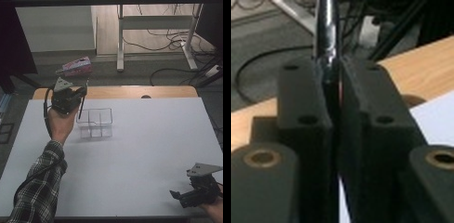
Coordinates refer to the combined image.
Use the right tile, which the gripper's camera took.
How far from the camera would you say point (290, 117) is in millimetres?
90

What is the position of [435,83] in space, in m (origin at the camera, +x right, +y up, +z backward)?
(0.103, 0.031, -0.507)

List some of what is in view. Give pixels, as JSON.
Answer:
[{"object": "brush", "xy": [326, 14]}]

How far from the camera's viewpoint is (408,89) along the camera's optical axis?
49.2 centimetres

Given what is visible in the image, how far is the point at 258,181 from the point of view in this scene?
0.072 meters

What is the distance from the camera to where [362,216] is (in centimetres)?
9.2

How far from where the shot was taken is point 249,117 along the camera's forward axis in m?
0.429

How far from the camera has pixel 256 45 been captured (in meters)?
1.727

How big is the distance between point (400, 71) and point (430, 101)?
83 millimetres

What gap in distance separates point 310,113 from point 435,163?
2.8cm

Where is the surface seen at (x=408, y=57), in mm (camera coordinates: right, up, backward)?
(79, 65, -543)

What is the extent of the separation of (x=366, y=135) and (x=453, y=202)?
24 millimetres

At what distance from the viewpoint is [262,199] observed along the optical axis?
0.221 ft

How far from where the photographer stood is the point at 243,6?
195.3 cm
